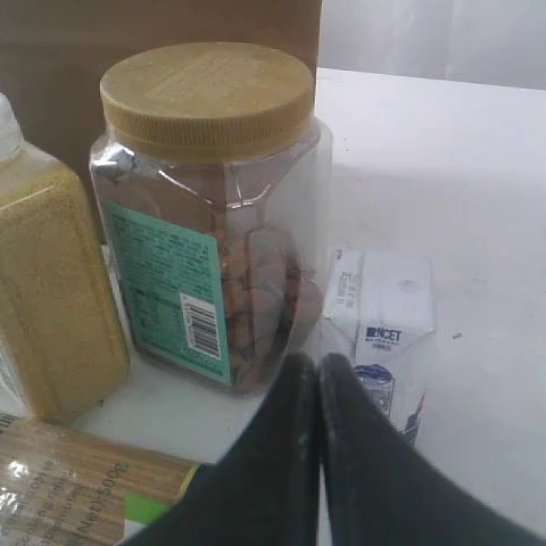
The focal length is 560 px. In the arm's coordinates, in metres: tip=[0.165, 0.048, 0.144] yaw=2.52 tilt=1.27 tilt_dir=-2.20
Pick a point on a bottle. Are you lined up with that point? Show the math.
Bottle: pixel (23, 274)
Going straight down, the gripper lands: below the image
Gap right in the image ≈ -0.117 m
Gap up in the image ≈ 0.106 m
Image right, in the arm's axes = (cos(yaw), sin(yaw)) = (cos(2.52), sin(2.52)) = (-0.813, 0.582)
Image up, in the arm's axes = (-sin(yaw), cos(yaw)) = (-0.582, -0.813)
Move = gap right × image right + gap up × image up = -0.117 × (-0.813, 0.582) + 0.106 × (-0.582, -0.813) = (0.033, -0.154) m
Target = tip + move = (0.165, 0.048) + (0.033, -0.154) = (0.198, -0.106) m
Distance to move = √(0.033² + (-0.154)²) = 0.157 m
Lined up (within 0.02 m)? 0.157 ≥ 0.02, so no
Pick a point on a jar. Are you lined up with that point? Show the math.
Jar: pixel (211, 217)
Going straight down, the gripper lands: below the image
Gap right in the image ≈ -0.040 m
Gap up in the image ≈ 0.125 m
Image right, in the arm's axes = (cos(yaw), sin(yaw)) = (cos(2.52), sin(2.52)) = (-0.813, 0.582)
Image up, in the arm's axes = (-sin(yaw), cos(yaw)) = (-0.582, -0.813)
Move = gap right × image right + gap up × image up = -0.040 × (-0.813, 0.582) + 0.125 × (-0.582, -0.813) = (-0.040, -0.125) m
Target = tip + move = (0.165, 0.048) + (-0.040, -0.125) = (0.125, -0.077) m
Distance to move = √((-0.040)² + (-0.125)²) = 0.131 m
Lined up (within 0.02 m)? 0.131 ≥ 0.02, so no
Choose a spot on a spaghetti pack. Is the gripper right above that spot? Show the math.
Spaghetti pack: pixel (47, 479)
Going straight down, the gripper lands: below the image
Gap right in the image ≈ -0.106 m
Gap up in the image ≈ 0.058 m
Image right, in the arm's axes = (cos(yaw), sin(yaw)) = (cos(2.52), sin(2.52)) = (-0.813, 0.582)
Image up, in the arm's axes = (-sin(yaw), cos(yaw)) = (-0.582, -0.813)
Move = gap right × image right + gap up × image up = -0.106 × (-0.813, 0.582) + 0.058 × (-0.582, -0.813) = (0.052, -0.109) m
Target = tip + move = (0.165, 0.048) + (0.052, -0.109) = (0.217, -0.061) m
Distance to move = √(0.052² + (-0.109)²) = 0.121 m
Lined up (within 0.02 m)? 0.121 ≥ 0.02, so no
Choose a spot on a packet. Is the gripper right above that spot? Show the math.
Packet: pixel (387, 330)
Going straight down, the gripper lands: below the image
Gap right in the image ≈ 0.035 m
Gap up in the image ≈ 0.084 m
Image right, in the arm's axes = (cos(yaw), sin(yaw)) = (cos(2.52), sin(2.52)) = (-0.813, 0.582)
Image up, in the arm's axes = (-sin(yaw), cos(yaw)) = (-0.582, -0.813)
Move = gap right × image right + gap up × image up = 0.035 × (-0.813, 0.582) + 0.084 × (-0.582, -0.813) = (-0.077, -0.048) m
Target = tip + move = (0.165, 0.048) + (-0.077, -0.048) = (0.088, 0.000) m
Distance to move = √((-0.077)² + (-0.048)²) = 0.091 m
Lined up (within 0.02 m)? 0.091 ≥ 0.02, so no
